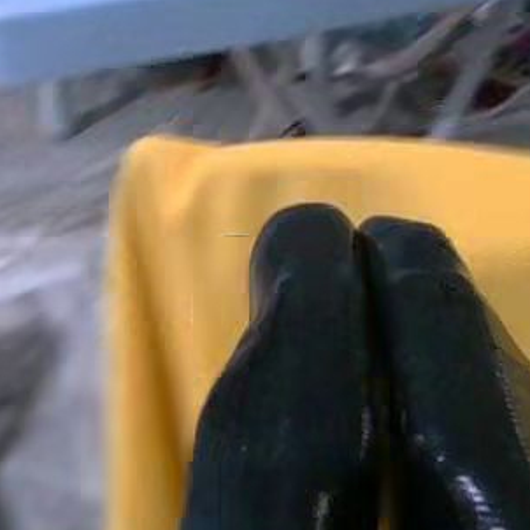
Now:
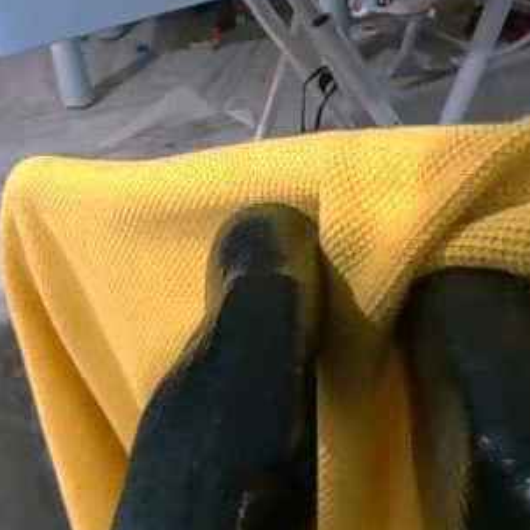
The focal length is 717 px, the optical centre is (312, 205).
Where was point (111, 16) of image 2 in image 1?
[116, 57]
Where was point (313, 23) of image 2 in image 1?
[295, 78]
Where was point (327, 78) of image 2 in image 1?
[303, 130]
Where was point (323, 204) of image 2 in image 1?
moved
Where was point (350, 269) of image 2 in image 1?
moved
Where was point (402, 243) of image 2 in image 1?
moved
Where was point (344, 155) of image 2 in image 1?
moved
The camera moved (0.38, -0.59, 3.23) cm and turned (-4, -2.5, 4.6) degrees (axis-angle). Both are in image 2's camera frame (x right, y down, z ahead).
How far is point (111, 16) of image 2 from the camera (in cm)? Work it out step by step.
Same point in image 1: (116, 57)
Lens distortion: small
With the camera's turn undone = (116, 57) rotated by (4, 2.5, -4.6) degrees = (133, 21)
Disparity in x = 133 - 111 = 22 px
Pixels from centre = 133 - 312 = -179 px
Depth = (focal length * move right - pixels from centre * move ahead) / disparity = (717 * 0.38 - (-179) * 3.23) / 22 = (272.46 - (-578.17)) / 22 = 850.63 / 22 = 38.7 cm
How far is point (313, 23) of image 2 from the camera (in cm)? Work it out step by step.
Same point in image 1: (295, 78)
Lens distortion: small
With the camera's turn undone = (295, 78) rotated by (4, 2.5, -4.6) degrees = (314, 26)
Disparity in y = 26 - 23 = 3 px, too small to triangulate
Depth: about 74.0 cm
